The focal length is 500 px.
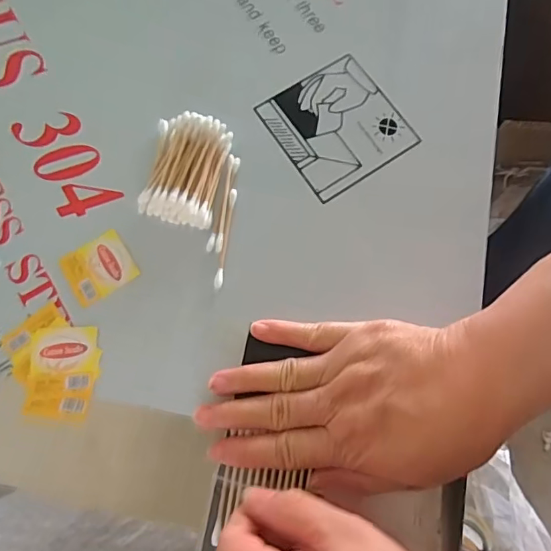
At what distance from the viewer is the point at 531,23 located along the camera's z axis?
1.959 ft

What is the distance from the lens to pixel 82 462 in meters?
0.296

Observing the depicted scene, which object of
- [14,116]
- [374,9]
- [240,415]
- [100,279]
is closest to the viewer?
[240,415]

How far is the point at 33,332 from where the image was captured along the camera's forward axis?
324 millimetres

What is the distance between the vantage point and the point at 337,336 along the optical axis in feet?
0.994

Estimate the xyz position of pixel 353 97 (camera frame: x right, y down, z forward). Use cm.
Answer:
(5.8, -13.3, 37.6)

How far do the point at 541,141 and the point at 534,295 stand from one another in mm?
281

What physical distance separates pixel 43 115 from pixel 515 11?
540 mm

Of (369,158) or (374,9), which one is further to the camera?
(374,9)

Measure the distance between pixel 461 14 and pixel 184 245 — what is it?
302 millimetres

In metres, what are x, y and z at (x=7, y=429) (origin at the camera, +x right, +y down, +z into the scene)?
(-0.160, 0.092, 0.302)

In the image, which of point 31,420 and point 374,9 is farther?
point 374,9

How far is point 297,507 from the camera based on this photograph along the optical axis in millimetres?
253

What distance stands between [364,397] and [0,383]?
0.223 metres

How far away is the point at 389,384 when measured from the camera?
0.900 feet

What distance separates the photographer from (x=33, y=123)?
370 mm

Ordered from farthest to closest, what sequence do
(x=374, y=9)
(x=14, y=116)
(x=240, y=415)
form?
1. (x=374, y=9)
2. (x=14, y=116)
3. (x=240, y=415)

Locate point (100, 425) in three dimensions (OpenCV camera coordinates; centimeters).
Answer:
(-10.6, 9.1, 30.6)

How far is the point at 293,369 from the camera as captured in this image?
0.978 feet

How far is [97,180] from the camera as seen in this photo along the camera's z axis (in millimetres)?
356

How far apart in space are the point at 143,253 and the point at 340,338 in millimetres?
144
